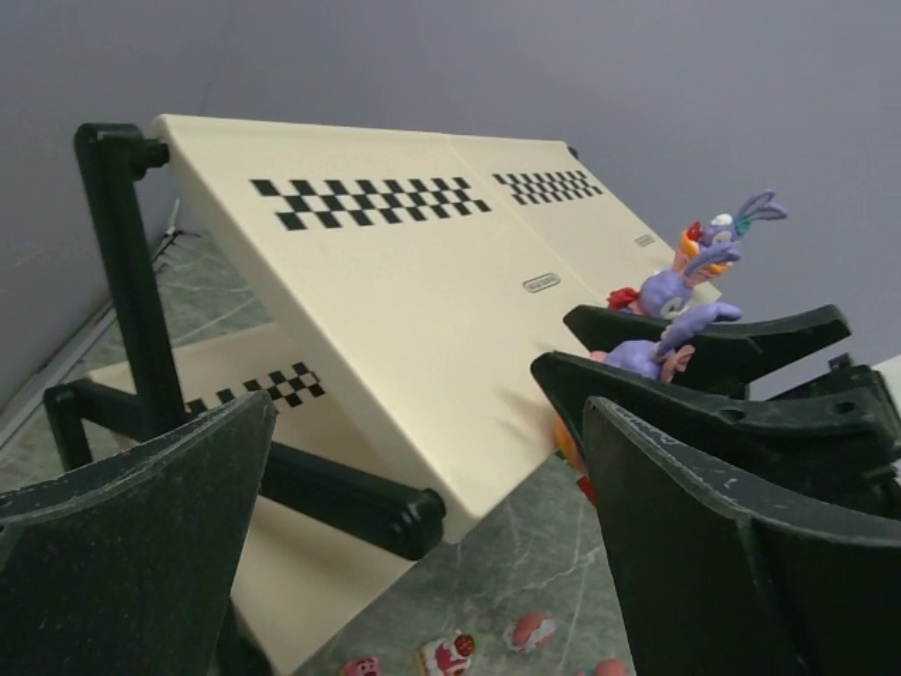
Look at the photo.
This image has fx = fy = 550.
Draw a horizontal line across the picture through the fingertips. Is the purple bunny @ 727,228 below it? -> No
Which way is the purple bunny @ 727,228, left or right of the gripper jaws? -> Right
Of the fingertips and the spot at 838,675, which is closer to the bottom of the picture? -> The spot at 838,675
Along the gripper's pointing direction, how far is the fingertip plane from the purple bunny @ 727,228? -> 11.0 inches
